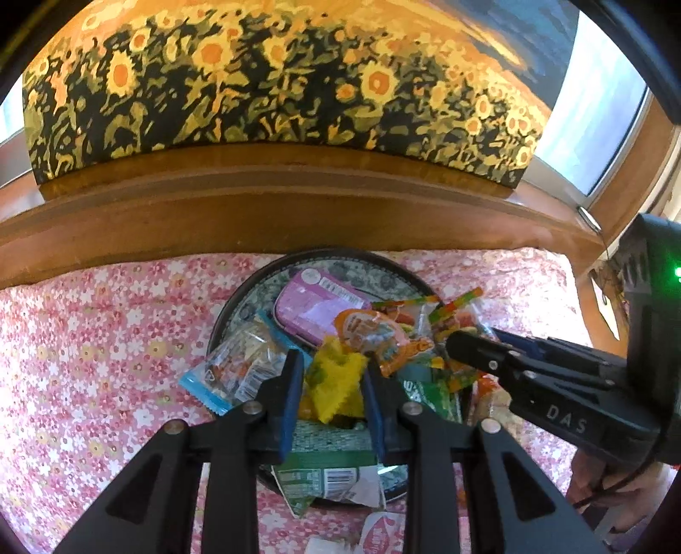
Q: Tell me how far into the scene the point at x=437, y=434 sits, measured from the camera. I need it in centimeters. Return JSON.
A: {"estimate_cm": 6.5}
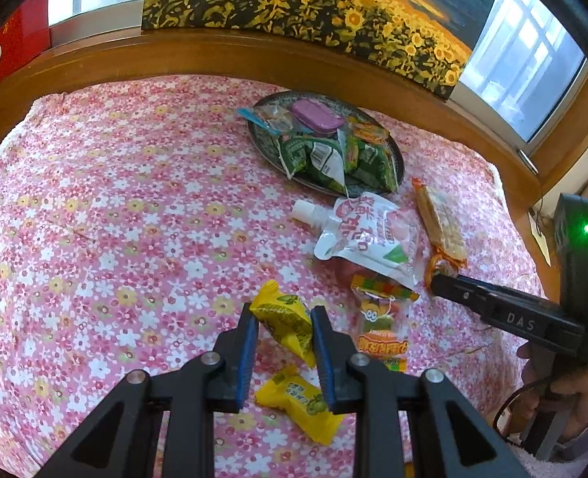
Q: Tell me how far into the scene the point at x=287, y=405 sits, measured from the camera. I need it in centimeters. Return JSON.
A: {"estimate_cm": 10.2}
